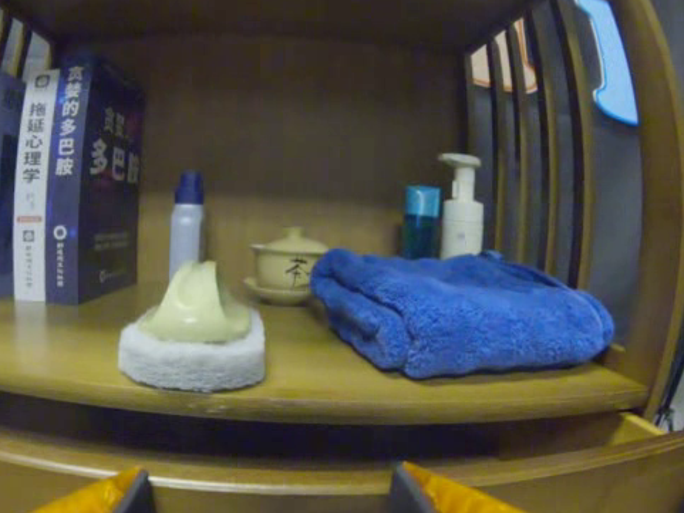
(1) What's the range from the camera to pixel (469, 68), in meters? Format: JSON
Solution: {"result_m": 0.544}
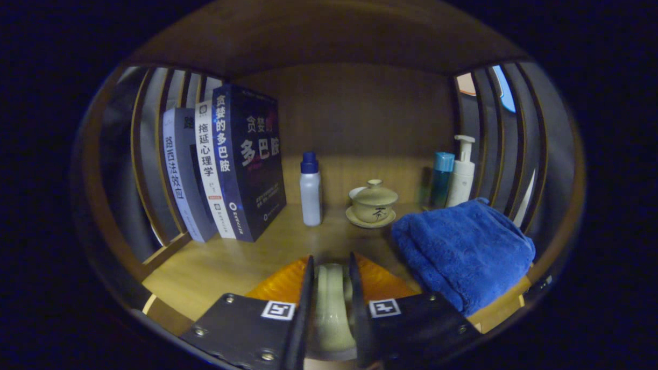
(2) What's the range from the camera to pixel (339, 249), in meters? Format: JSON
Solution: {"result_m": 0.231}
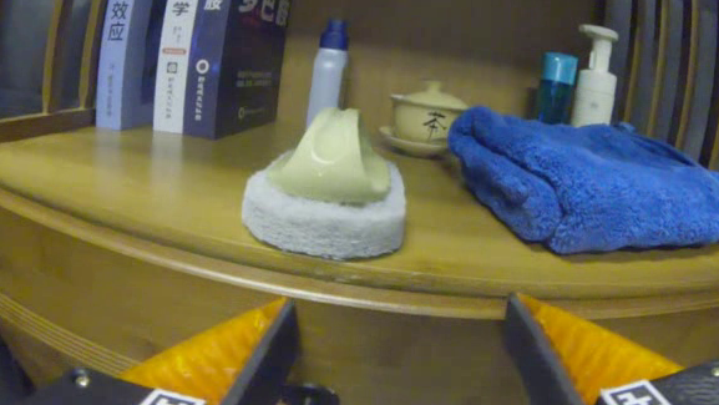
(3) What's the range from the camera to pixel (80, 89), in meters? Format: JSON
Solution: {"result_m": 0.299}
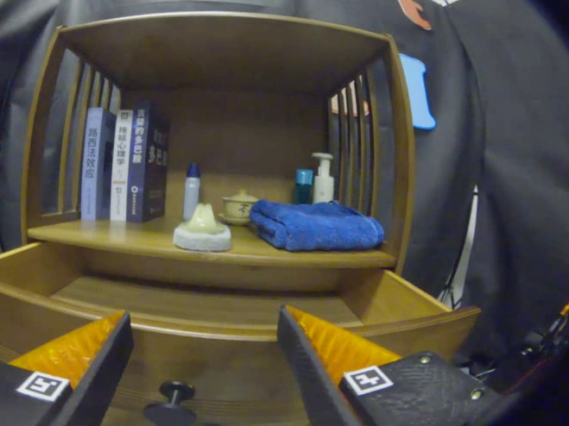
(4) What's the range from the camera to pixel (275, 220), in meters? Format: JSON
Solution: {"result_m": 0.412}
